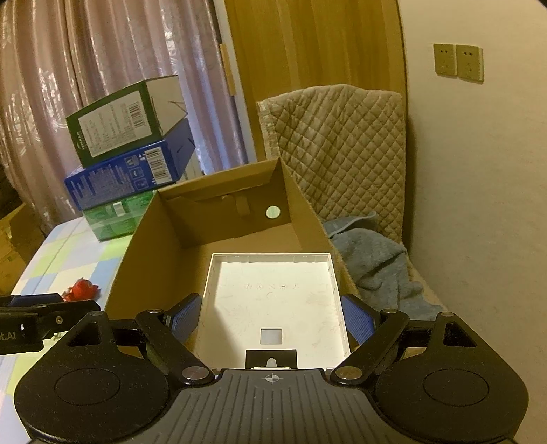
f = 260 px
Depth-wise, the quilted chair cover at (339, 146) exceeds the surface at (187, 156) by 10.0 cm.
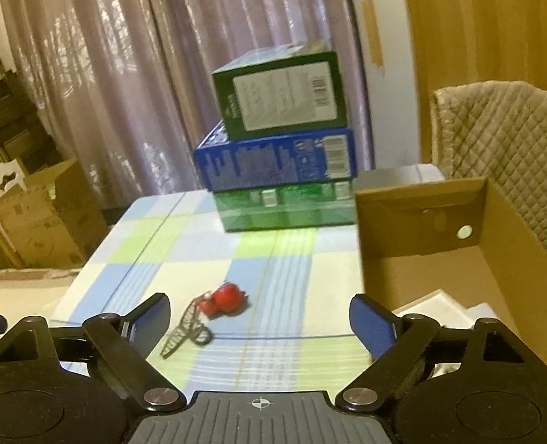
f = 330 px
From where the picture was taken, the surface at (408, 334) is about 8.3 cm away.
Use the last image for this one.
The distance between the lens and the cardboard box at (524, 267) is 33.5 cm.
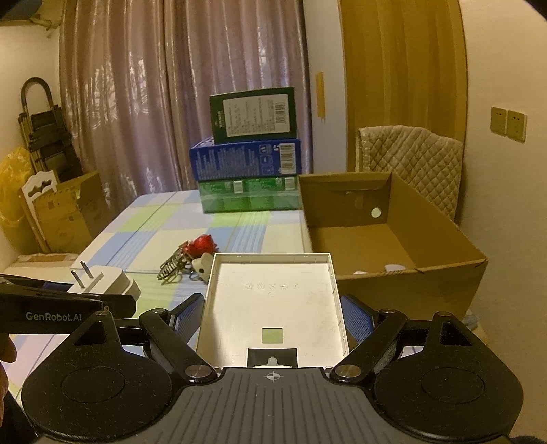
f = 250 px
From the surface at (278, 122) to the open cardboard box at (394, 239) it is 37.2 cm.
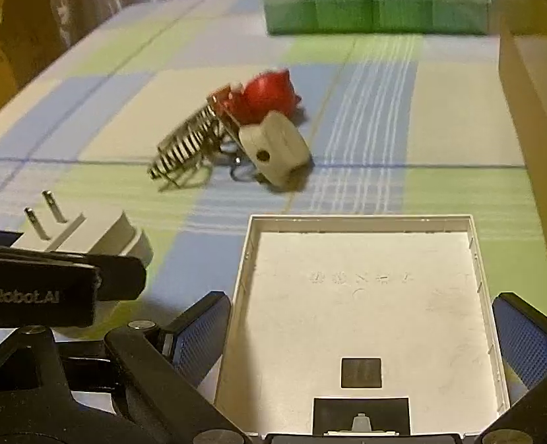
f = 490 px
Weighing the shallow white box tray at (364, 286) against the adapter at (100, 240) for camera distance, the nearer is the shallow white box tray.
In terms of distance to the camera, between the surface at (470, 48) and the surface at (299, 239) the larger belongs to the surface at (470, 48).
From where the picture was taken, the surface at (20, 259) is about 13.1 cm away.
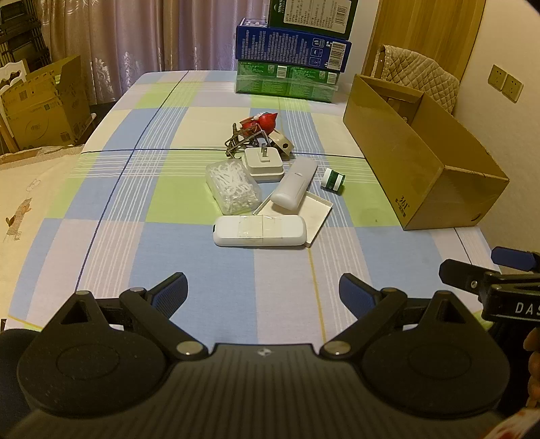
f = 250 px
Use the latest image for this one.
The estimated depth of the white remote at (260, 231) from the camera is 30.4 cm.
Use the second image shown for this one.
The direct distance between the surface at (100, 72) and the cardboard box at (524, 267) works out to 187.9 cm.
